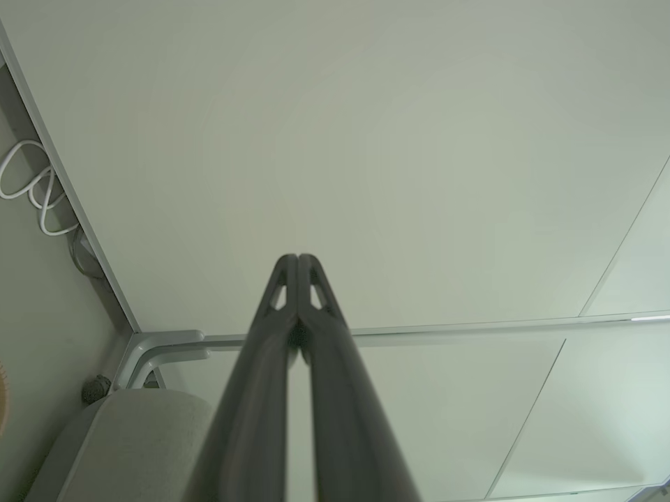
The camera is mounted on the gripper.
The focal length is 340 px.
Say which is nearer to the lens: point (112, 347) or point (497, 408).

Point (112, 347)

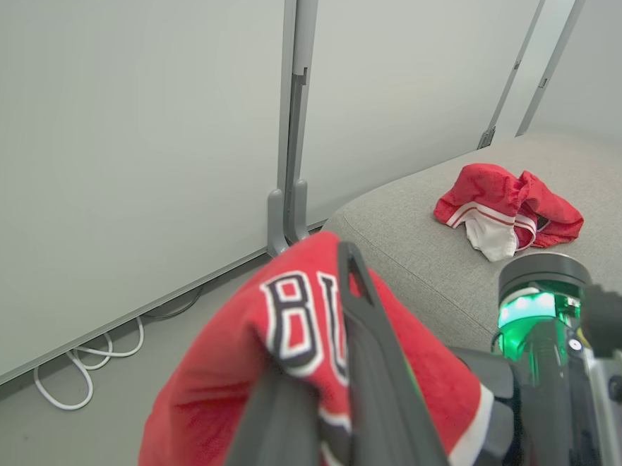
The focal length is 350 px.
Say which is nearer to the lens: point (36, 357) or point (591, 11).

Point (36, 357)

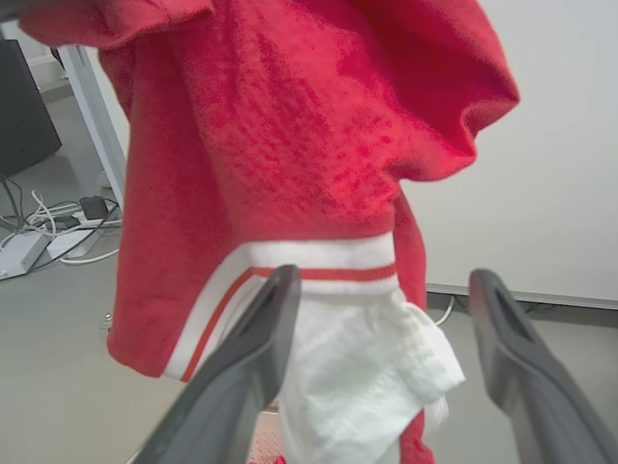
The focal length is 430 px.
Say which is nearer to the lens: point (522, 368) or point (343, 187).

Point (522, 368)

